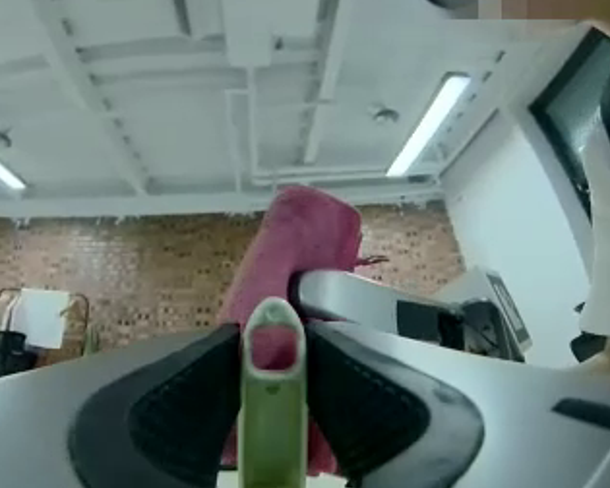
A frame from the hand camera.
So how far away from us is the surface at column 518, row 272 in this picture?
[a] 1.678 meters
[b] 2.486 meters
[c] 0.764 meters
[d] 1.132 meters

[b]

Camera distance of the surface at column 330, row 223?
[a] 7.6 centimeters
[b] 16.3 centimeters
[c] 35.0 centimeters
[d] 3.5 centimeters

[b]

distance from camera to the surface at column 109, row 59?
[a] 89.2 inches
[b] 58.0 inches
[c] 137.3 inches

[b]

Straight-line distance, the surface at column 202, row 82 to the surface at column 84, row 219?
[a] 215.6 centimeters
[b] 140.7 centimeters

[a]

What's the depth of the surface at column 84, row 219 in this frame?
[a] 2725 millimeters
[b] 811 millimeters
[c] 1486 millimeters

[a]

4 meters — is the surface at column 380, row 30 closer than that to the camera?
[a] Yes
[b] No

[a]

